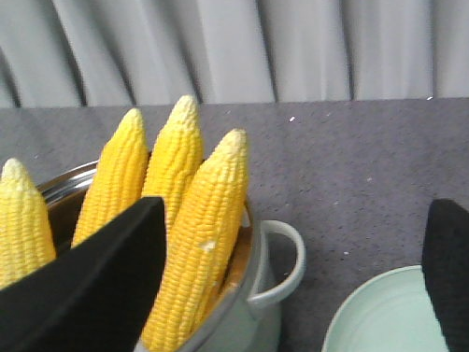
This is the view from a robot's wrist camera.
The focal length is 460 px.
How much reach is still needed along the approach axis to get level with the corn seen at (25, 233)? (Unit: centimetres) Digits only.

21.3

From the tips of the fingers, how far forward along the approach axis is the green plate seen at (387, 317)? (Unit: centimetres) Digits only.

22.2

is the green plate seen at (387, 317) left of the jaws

no

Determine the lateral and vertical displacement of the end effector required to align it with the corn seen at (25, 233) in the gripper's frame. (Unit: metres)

left: 0.215, down: 0.149

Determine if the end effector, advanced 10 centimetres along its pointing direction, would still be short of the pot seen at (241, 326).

yes

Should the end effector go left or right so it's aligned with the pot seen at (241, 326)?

left

